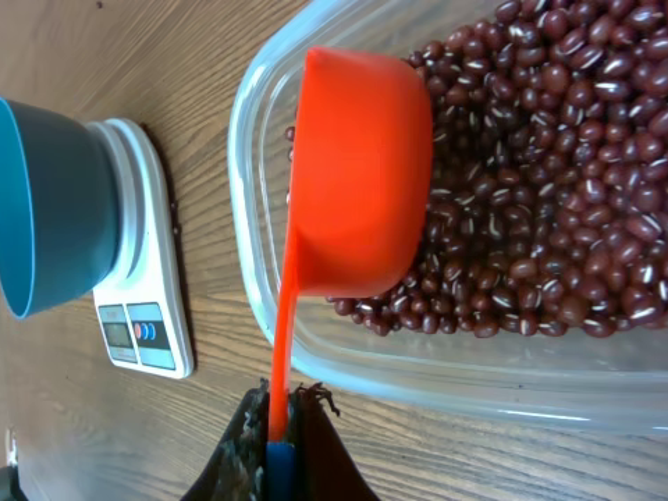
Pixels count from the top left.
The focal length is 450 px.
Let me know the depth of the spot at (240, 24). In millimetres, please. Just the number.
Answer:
274
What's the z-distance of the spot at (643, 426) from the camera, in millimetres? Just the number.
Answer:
88
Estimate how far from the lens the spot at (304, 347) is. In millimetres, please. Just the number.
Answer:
153
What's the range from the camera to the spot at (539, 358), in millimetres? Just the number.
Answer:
120
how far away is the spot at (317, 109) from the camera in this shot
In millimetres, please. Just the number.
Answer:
91
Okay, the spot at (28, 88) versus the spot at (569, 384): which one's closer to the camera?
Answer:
spot at (569, 384)
